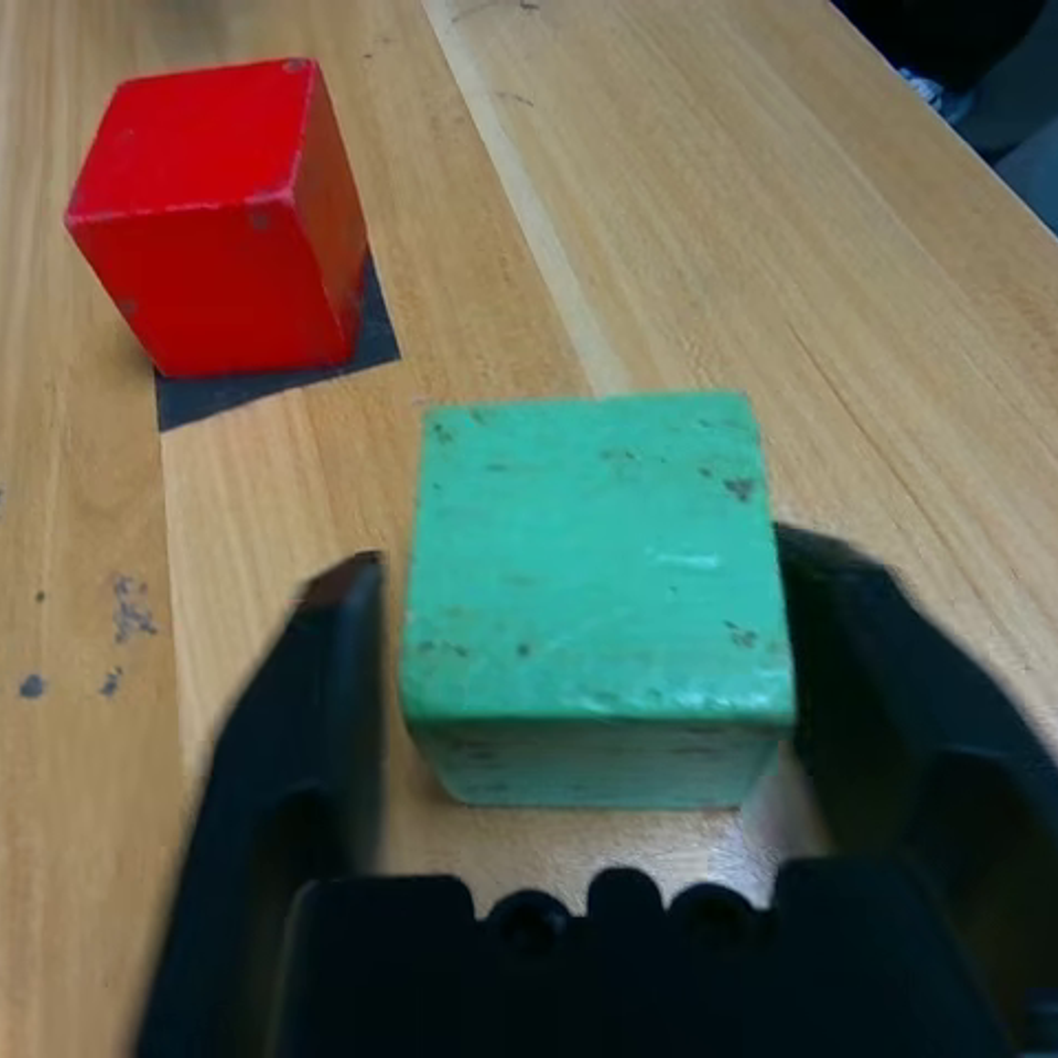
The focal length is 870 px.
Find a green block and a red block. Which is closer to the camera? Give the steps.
Green block: at (596, 638), depth ≈ 9.2 cm
Red block: at (212, 214), depth ≈ 13.9 cm
Comparison: 9.2 < 13.9
Closer: green block
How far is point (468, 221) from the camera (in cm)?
18.8
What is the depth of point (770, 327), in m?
0.16
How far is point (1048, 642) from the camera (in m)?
0.12
